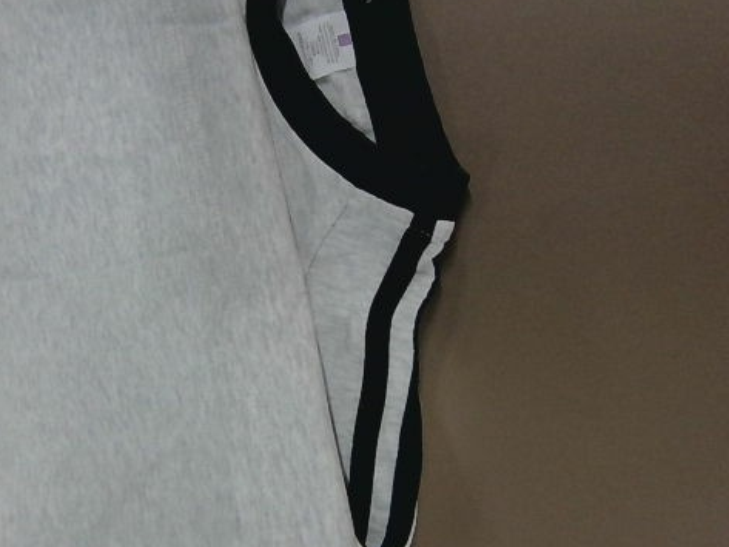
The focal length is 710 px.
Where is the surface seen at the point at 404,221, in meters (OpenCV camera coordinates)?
(0.017, -0.022, 0.301)

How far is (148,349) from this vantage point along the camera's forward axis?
1.126 feet

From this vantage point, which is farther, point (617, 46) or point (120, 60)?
point (120, 60)

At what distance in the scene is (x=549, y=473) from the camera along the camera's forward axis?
29.6 centimetres

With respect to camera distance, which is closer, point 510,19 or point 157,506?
point 510,19

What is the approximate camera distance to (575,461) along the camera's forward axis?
29.3cm

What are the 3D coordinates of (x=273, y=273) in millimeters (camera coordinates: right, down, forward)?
(-41, 0, 320)

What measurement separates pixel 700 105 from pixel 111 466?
31.1 centimetres

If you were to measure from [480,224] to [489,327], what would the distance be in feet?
0.14

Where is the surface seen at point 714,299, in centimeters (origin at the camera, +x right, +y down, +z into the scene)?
(13.3, 1.0, 27.6)

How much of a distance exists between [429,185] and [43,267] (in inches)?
8.02

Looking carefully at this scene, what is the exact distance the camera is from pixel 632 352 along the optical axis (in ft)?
0.94

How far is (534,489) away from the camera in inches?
11.72

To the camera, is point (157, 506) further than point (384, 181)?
Yes

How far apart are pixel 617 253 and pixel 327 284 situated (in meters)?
0.12

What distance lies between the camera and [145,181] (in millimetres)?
342

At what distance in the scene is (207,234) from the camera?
0.33 metres

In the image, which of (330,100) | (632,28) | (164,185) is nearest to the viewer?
(632,28)

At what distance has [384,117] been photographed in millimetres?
306

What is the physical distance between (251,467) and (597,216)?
187 mm

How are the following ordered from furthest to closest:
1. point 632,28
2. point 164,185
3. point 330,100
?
point 164,185 > point 330,100 > point 632,28

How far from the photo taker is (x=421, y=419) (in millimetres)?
310

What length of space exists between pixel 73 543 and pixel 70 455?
1.75 inches
